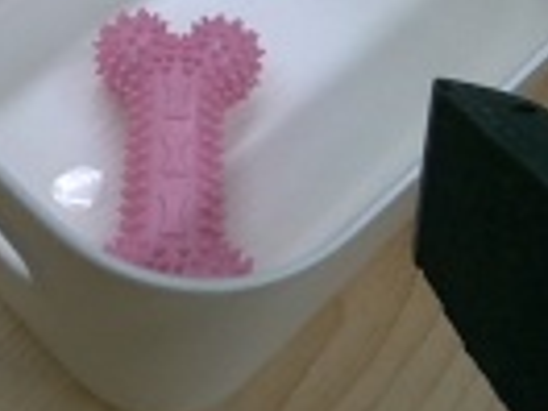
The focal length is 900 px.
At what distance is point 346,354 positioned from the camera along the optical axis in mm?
307

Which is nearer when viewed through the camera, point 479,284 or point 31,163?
point 479,284

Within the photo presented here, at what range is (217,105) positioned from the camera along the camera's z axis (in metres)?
0.298

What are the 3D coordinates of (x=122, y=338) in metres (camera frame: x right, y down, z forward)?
(-0.032, 0.028, 0.190)

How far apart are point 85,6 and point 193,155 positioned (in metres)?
0.091

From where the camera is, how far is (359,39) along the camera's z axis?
0.352 m

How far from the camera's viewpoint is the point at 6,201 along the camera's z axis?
0.158 m

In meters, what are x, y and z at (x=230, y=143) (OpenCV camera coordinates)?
(-0.016, -0.022, 0.324)

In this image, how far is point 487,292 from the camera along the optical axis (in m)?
0.095

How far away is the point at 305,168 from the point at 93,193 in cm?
7.5

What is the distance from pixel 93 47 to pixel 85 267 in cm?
19.2

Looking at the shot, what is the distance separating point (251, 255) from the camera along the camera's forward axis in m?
0.308

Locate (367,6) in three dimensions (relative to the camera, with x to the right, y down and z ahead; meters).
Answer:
(0.036, -0.078, 0.358)

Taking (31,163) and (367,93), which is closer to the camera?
(31,163)

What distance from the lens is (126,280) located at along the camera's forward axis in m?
0.149

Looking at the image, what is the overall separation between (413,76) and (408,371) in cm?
10.9

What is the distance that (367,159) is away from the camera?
0.330 meters

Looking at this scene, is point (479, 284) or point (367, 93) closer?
point (479, 284)

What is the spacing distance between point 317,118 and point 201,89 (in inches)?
2.21

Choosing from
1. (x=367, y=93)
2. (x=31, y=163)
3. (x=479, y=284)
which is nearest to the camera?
(x=479, y=284)

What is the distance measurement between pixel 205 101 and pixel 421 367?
0.359ft

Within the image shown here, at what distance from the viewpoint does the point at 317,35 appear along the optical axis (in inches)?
13.76

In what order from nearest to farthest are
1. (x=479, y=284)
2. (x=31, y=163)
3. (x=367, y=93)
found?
(x=479, y=284)
(x=31, y=163)
(x=367, y=93)
